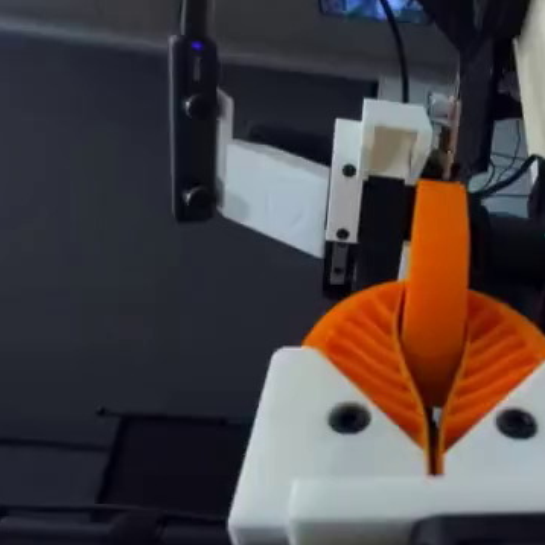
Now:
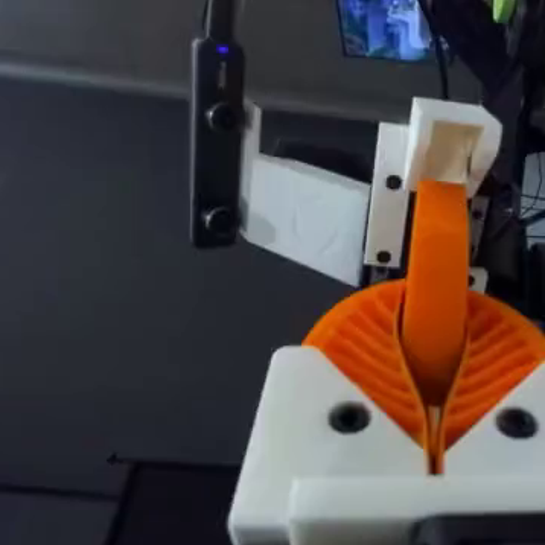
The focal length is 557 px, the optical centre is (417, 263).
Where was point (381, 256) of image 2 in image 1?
[340, 233]
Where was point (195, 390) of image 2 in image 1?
[181, 348]
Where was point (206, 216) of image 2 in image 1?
[186, 195]
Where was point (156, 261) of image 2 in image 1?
[136, 221]
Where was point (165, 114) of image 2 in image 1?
[139, 70]
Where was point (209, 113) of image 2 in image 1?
[186, 103]
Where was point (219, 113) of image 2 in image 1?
[195, 105]
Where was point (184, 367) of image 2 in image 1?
[170, 326]
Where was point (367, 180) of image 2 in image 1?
[327, 164]
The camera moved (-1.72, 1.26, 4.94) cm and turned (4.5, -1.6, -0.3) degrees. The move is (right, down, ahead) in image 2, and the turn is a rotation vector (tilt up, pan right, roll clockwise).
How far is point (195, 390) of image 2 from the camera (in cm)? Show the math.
Same point in image 1: (181, 348)
Lens distortion: small
Corrected for the turn = (181, 348) rotated by (-4.5, 1.6, 0.3) degrees = (195, 391)
Shift in y = 391 - 390 = 1 px, too small to triangulate
Depth by eye ≈ 227.8 cm
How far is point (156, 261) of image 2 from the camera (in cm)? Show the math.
Same point in image 1: (136, 221)
Lens distortion: small
Corrected for the turn = (136, 221) rotated by (-4.5, 1.6, 0.3) degrees = (156, 264)
Shift in y = 264 - 261 = 3 px, too small to triangulate
Depth by eye ≈ 266.7 cm
